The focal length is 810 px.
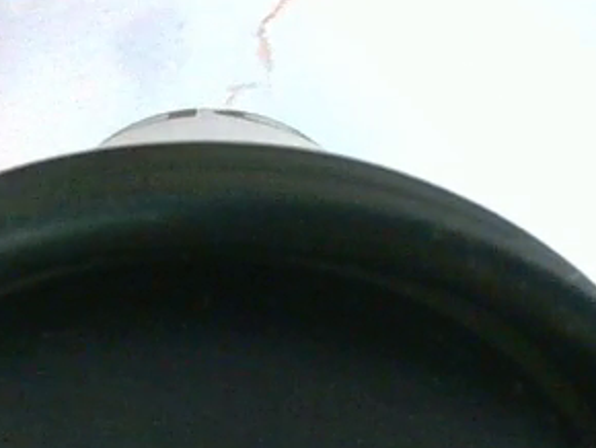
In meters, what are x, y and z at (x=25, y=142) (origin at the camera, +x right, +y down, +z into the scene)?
(-0.064, -0.019, 0.186)

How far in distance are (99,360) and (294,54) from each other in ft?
0.471

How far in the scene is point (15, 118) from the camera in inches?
7.25

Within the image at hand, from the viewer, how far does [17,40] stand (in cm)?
18.0

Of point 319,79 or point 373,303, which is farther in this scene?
point 319,79

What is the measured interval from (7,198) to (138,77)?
0.132m

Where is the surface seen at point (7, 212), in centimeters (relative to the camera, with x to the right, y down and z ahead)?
(-2.0, -0.1, 5.5)

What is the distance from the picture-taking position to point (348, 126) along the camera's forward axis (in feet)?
0.626

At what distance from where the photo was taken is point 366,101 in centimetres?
19.0

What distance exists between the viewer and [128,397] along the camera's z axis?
4.8cm

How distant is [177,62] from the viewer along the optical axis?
0.605 ft

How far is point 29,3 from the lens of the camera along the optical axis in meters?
0.179

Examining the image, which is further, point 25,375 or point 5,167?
point 5,167

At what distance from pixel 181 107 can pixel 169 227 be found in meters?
0.136

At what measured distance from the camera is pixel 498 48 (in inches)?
7.47

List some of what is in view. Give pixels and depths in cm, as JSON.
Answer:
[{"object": "black lid", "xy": [202, 418], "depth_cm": 4.7}]

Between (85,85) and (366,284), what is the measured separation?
5.55 inches

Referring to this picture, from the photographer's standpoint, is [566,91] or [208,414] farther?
[566,91]
